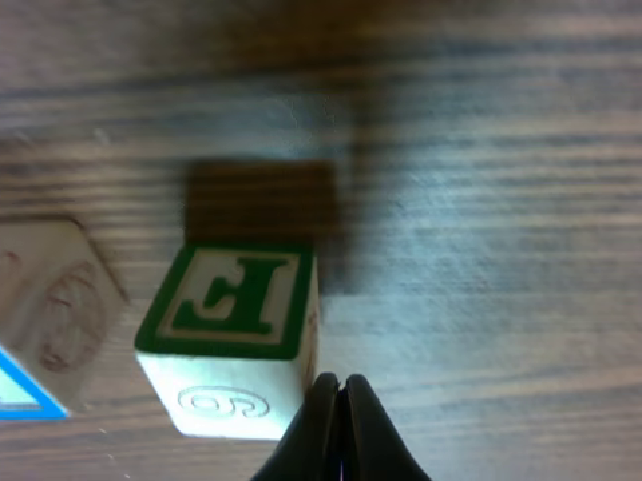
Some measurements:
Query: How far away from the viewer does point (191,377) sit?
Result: About 82 mm.
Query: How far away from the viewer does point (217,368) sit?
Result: About 79 mm.
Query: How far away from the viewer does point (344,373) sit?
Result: About 128 mm.
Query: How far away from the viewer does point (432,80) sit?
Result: About 70 mm.
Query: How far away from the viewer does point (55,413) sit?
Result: About 90 mm.
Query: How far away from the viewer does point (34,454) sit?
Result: About 187 mm.
